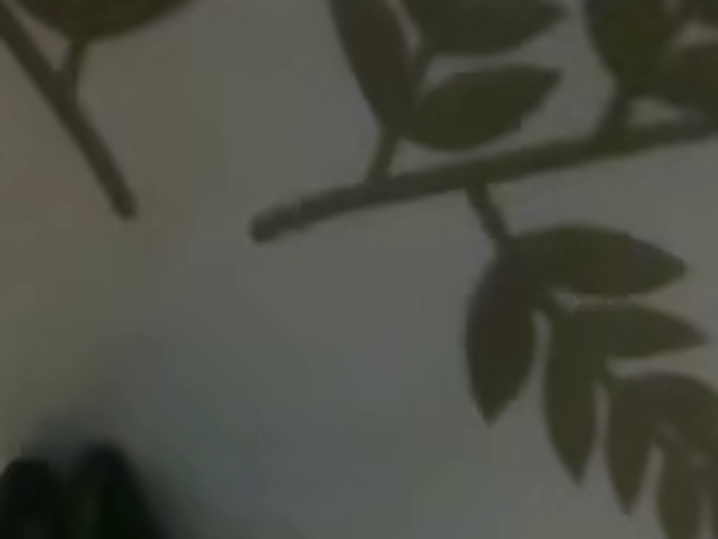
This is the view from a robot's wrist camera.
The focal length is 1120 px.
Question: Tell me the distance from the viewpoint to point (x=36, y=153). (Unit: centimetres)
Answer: 8.0

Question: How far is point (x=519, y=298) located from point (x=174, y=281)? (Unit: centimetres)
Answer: 2.6

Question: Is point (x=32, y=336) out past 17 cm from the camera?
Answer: No

